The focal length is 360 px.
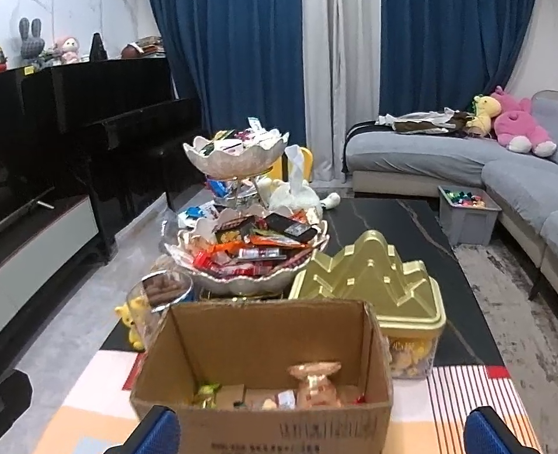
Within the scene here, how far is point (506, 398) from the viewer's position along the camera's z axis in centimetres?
38.3

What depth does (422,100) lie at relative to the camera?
2433 millimetres

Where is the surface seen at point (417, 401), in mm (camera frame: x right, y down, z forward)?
(181, 226, 409)

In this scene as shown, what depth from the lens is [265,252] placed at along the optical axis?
0.574 metres

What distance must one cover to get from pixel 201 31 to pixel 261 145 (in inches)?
92.18

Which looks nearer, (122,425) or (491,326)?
(122,425)

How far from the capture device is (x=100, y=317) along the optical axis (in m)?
1.356

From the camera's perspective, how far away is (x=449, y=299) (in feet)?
2.000

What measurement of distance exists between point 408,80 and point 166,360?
8.520ft

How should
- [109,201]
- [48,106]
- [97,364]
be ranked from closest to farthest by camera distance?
[97,364]
[48,106]
[109,201]

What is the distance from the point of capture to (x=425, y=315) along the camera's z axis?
1.345 feet

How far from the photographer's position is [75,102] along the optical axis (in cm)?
167.4

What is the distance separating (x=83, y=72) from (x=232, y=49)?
111.5cm

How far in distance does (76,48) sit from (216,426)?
2.337 metres

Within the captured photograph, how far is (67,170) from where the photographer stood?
66.41 inches

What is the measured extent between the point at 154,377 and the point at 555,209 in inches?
52.91

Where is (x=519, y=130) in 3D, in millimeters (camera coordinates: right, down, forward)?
(1464, -698, 1856)

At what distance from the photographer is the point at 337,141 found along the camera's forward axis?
102.61 inches

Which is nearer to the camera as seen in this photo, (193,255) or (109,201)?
(193,255)

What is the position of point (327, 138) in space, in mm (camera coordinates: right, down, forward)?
(344, -666, 2610)

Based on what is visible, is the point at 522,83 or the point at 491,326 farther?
the point at 522,83

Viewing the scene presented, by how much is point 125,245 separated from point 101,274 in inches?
51.23

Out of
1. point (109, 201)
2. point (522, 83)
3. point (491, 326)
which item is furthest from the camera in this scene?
point (522, 83)
